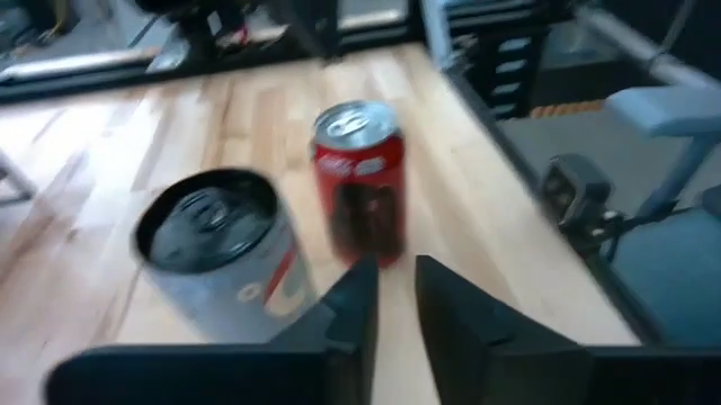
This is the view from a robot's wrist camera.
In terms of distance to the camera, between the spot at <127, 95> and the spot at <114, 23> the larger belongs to the spot at <114, 23>.
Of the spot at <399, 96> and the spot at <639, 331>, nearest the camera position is the spot at <639, 331>.
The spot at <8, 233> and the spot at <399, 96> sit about 46.5 centimeters from each other.
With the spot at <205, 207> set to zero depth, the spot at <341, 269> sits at 16.2 centimeters.
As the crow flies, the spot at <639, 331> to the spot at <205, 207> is 28.2 centimeters.
